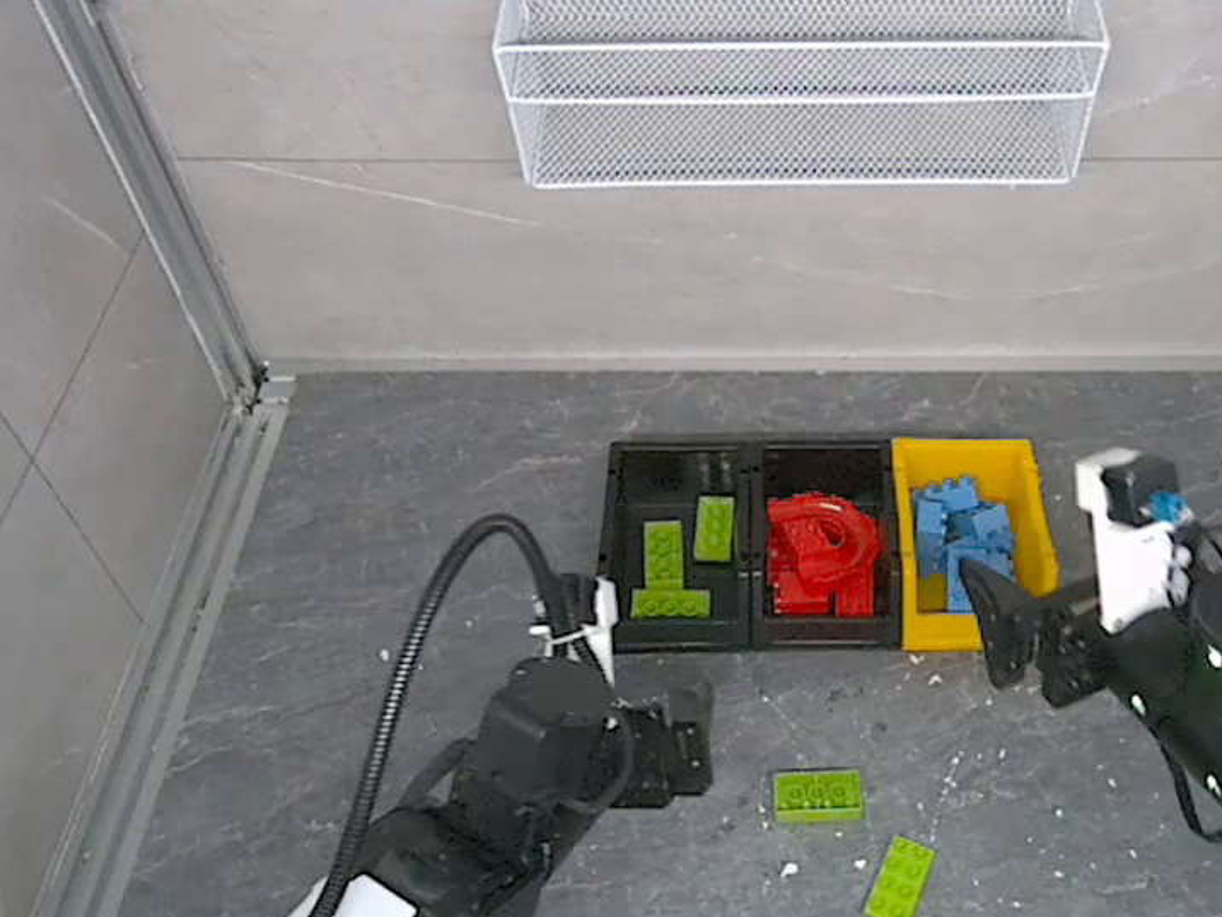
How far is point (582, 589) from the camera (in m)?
0.736
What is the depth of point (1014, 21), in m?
0.949
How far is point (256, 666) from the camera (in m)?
1.012
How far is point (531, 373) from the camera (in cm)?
123.0
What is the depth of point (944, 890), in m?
0.899
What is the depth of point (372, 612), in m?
1.058
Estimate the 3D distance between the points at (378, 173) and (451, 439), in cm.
25.0
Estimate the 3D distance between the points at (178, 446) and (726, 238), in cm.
55.7
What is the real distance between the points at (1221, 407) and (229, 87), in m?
0.937
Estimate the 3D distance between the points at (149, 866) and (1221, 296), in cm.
104.6
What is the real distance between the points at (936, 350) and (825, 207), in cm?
21.1
